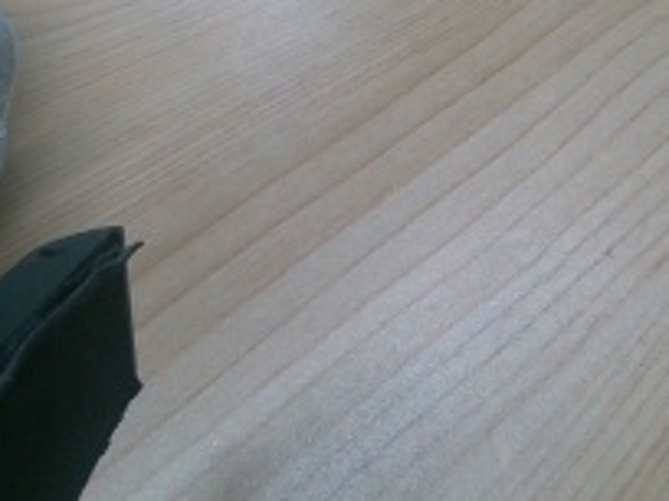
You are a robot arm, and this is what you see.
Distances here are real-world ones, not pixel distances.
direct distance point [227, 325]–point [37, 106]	0.085 metres
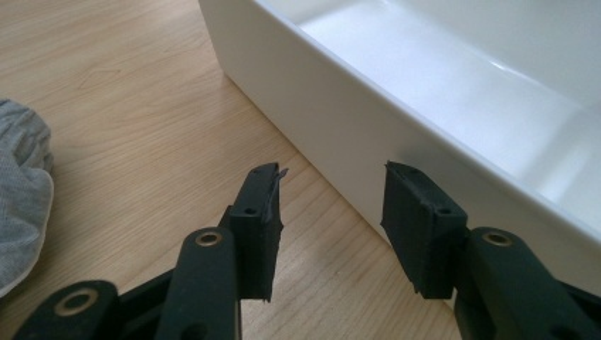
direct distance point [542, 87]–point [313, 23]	0.185 metres
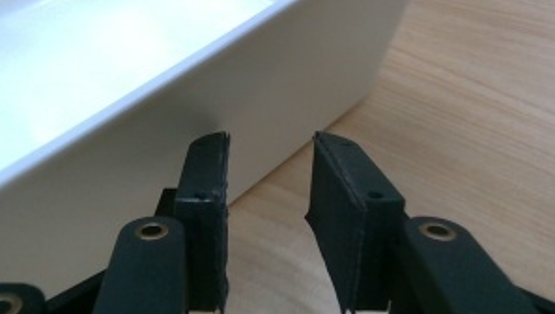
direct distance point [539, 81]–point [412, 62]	0.057 metres
